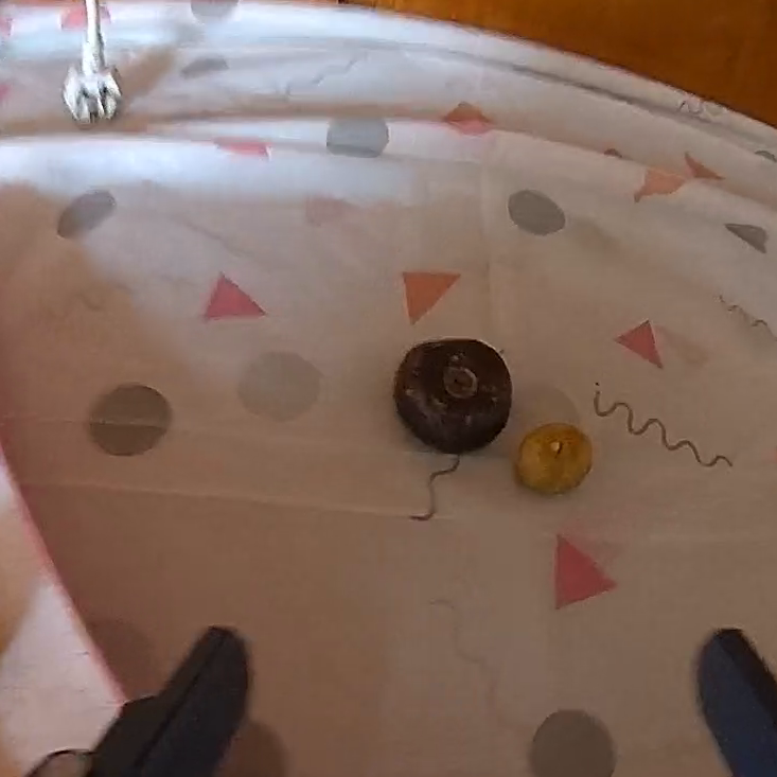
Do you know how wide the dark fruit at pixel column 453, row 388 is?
Best guess: 4.1 cm.
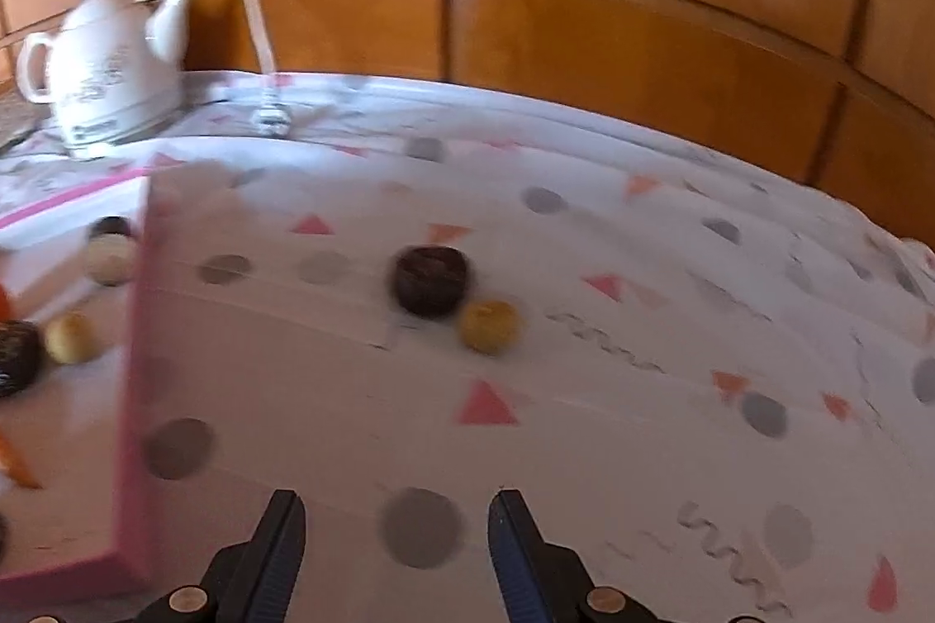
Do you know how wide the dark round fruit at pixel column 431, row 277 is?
Best guess: 3.7 cm.
